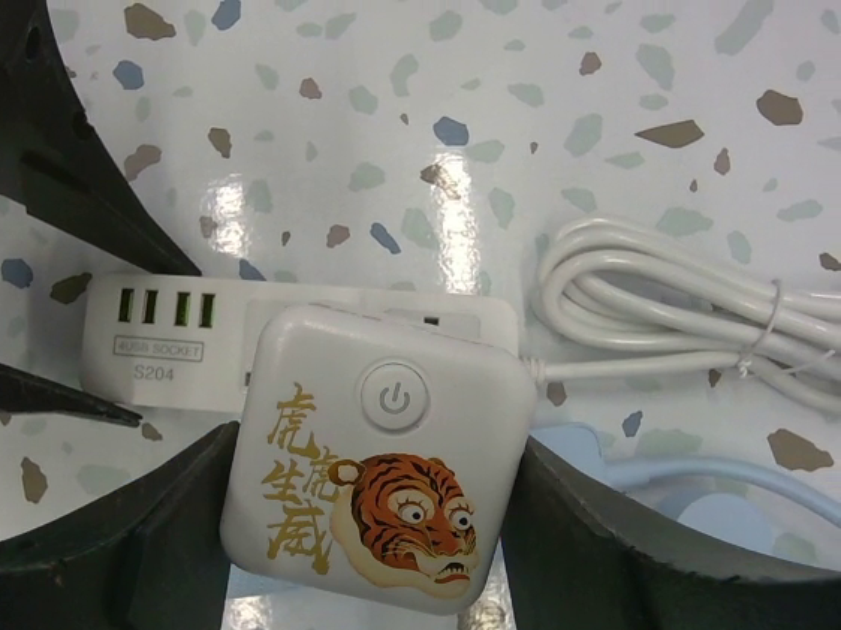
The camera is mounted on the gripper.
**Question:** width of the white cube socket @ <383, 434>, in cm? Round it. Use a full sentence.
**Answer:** From the image, the width of the white cube socket @ <383, 434> is estimated at 6 cm.

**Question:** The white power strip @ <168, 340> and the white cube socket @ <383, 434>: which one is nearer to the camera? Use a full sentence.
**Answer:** Between the white power strip @ <168, 340> and the white cube socket @ <383, 434>, the one more in the foreground is the white cube socket.

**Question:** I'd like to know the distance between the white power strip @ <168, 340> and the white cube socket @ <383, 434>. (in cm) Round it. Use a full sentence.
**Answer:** The white cube socket @ <383, 434> lies at a distance from the white power strip @ <168, 340> of about 13 cm.

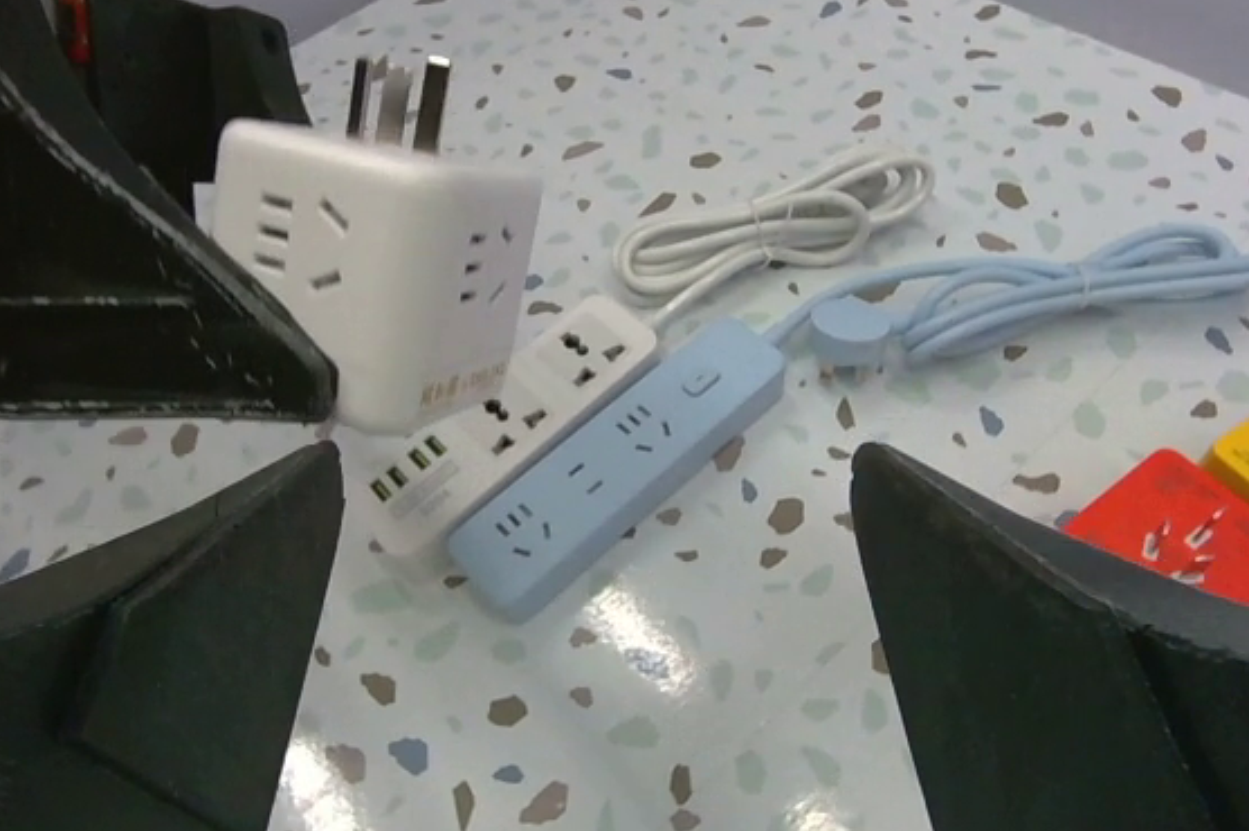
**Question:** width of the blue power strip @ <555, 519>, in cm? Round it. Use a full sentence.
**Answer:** From the image, the width of the blue power strip @ <555, 519> is estimated at 5 cm.

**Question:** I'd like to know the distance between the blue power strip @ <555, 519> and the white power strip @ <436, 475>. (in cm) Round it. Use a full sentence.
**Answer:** The white power strip @ <436, 475> lies at a distance from the blue power strip @ <555, 519> of about 6 cm.

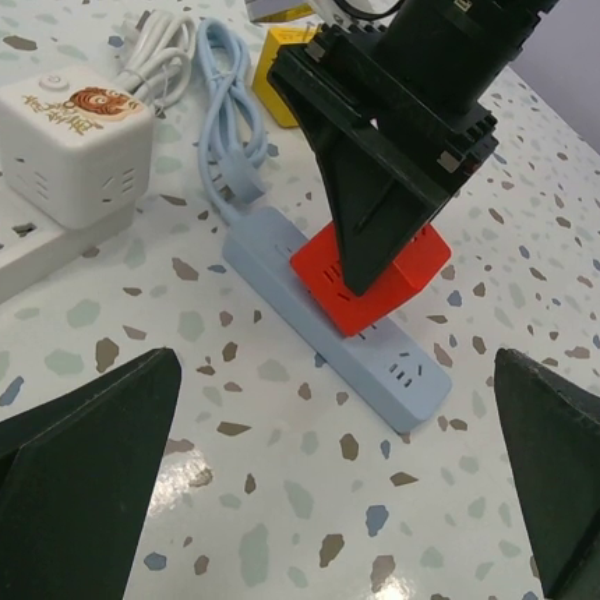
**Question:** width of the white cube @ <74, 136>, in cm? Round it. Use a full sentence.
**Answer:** From the image, the width of the white cube @ <74, 136> is estimated at 8 cm.

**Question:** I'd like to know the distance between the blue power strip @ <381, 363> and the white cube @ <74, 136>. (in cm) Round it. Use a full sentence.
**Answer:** The white cube @ <74, 136> lies at a distance from the blue power strip @ <381, 363> of about 21 cm.

